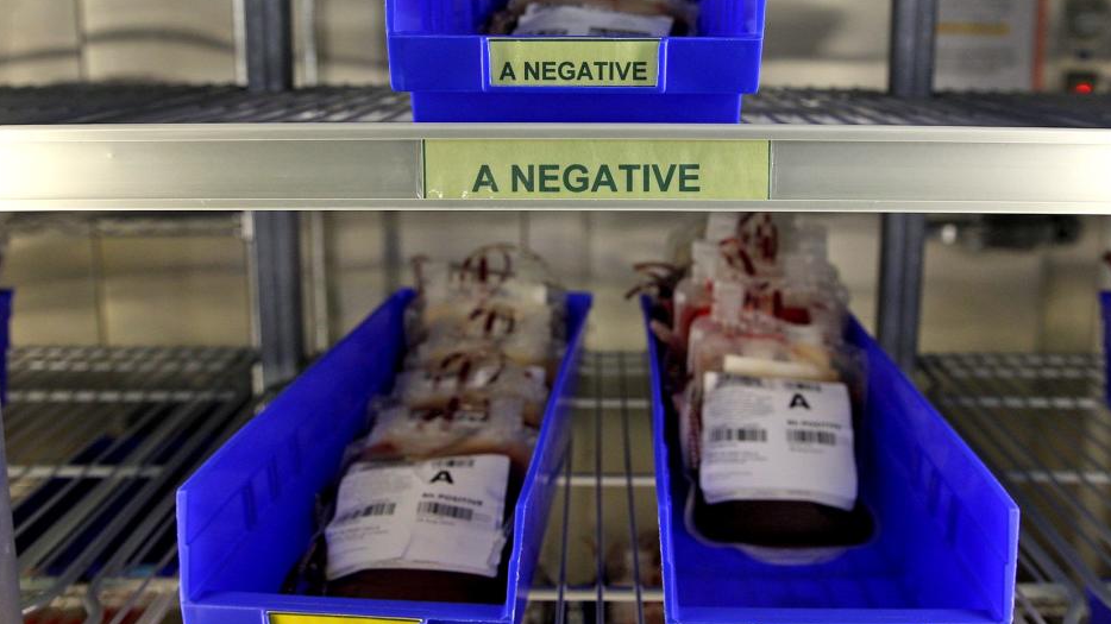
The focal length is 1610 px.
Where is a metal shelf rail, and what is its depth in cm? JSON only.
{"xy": [388, 147], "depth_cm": 74.1}
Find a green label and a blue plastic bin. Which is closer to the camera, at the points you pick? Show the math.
Green label: at (595, 168), depth ≈ 74.5 cm
Blue plastic bin: at (280, 503), depth ≈ 89.4 cm
Comparison: 74.5 < 89.4
Closer to the camera: green label
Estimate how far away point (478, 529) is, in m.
0.88
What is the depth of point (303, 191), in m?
0.74
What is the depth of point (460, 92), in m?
0.79
